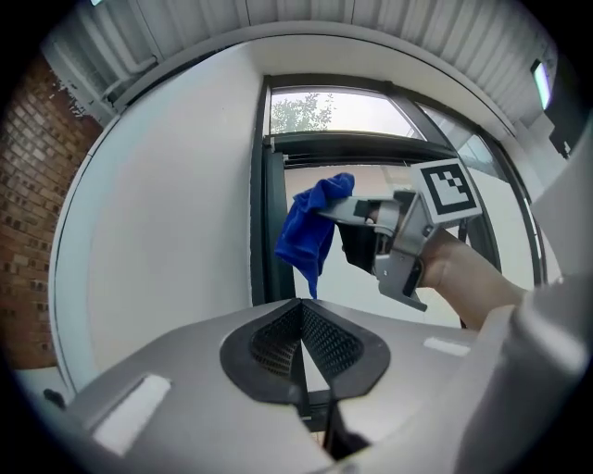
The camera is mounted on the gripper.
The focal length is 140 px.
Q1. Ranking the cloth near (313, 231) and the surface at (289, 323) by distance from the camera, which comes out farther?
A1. cloth near (313, 231)

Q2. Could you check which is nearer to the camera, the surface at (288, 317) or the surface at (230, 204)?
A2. surface at (288, 317)

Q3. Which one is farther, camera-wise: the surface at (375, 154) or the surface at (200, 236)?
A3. surface at (375, 154)

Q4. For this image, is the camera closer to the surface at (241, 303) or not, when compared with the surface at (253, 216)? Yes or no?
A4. yes

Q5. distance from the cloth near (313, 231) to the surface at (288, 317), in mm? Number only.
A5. 105

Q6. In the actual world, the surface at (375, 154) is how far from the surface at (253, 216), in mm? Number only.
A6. 446

